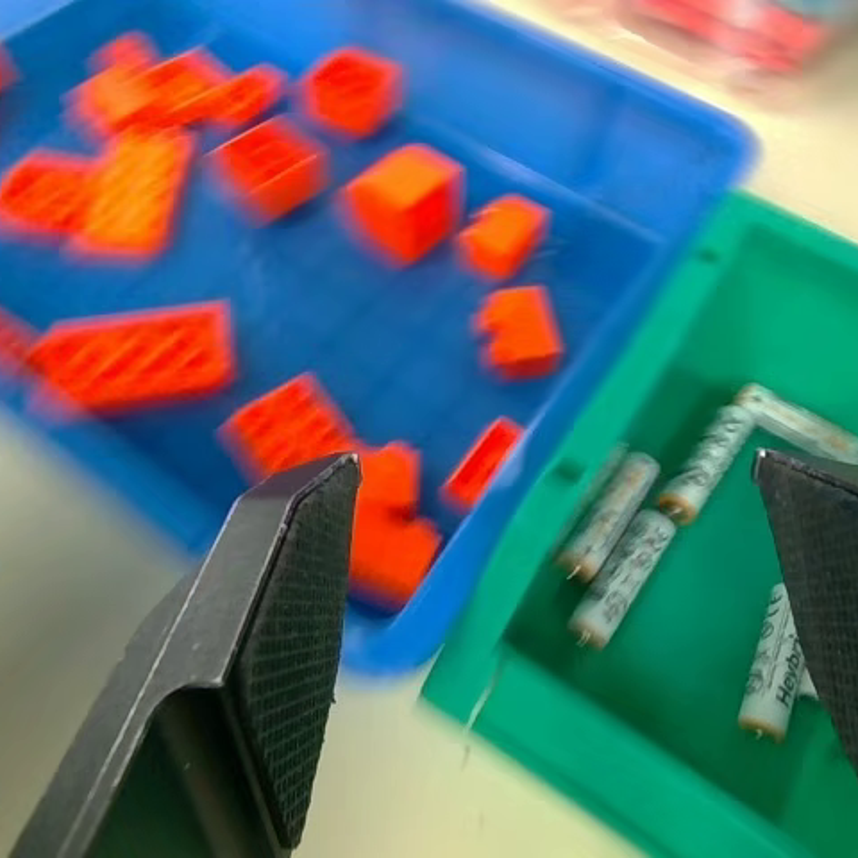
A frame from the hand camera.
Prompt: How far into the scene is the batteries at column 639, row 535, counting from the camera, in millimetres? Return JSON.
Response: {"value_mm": 232}

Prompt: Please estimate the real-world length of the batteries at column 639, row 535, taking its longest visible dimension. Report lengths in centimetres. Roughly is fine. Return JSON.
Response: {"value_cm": 5}

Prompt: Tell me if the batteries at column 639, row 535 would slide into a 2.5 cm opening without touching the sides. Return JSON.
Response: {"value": true}

